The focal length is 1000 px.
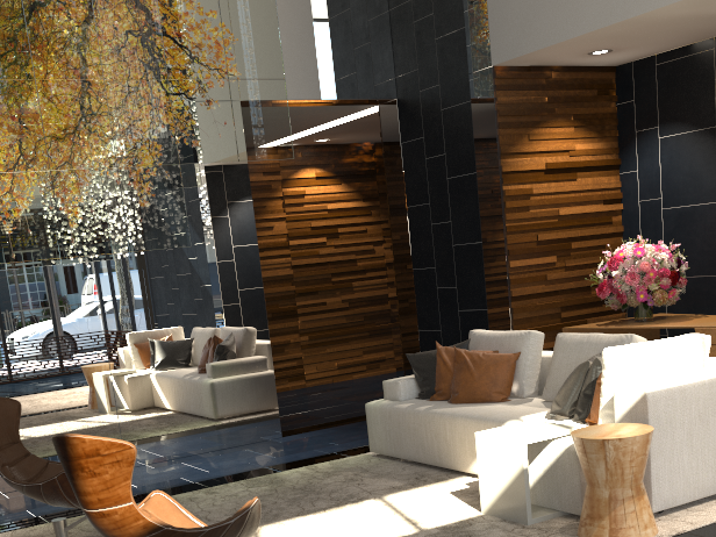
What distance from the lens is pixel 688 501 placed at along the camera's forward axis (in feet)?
16.6

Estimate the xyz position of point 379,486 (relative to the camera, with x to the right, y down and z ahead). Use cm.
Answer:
(14, 139, 632)

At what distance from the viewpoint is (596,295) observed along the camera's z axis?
8688 mm

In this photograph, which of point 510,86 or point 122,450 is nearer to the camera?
point 122,450

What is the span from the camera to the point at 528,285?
834cm

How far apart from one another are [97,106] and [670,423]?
4322 millimetres

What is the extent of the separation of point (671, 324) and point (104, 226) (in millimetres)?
4096

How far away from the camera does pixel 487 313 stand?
8.51 metres

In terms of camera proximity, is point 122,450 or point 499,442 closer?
point 122,450

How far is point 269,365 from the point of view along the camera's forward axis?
8621 mm

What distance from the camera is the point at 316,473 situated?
22.7 feet

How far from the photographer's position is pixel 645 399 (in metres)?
4.92

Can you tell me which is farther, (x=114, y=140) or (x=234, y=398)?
(x=234, y=398)

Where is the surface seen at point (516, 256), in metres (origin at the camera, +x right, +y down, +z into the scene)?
(1.29, -0.09, 8.28)

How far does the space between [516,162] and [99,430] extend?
394cm

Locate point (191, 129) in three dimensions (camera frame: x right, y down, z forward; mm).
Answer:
(-1168, -942, 7409)

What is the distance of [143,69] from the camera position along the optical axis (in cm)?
726

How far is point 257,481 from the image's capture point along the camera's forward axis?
22.5 feet

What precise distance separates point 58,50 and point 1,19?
0.37 metres

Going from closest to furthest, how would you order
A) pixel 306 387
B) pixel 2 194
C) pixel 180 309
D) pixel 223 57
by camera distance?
pixel 2 194
pixel 223 57
pixel 180 309
pixel 306 387

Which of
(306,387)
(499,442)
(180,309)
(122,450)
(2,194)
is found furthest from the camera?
(306,387)

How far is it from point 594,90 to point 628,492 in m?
4.86

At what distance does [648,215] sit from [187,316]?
155 inches
